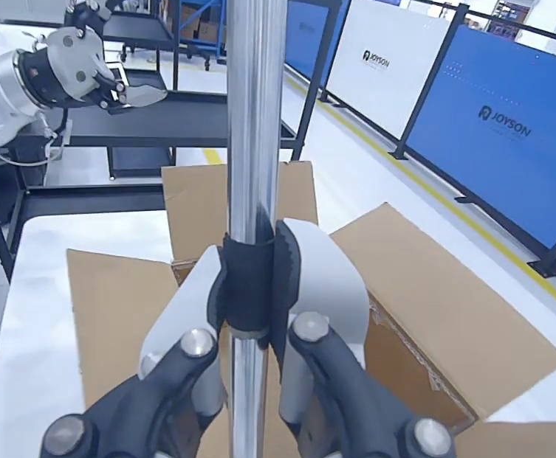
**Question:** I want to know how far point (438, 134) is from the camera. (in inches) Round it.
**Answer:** 101

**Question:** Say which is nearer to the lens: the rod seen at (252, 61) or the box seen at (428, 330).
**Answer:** rod

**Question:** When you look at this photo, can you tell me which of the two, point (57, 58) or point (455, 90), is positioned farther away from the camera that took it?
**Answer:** point (455, 90)

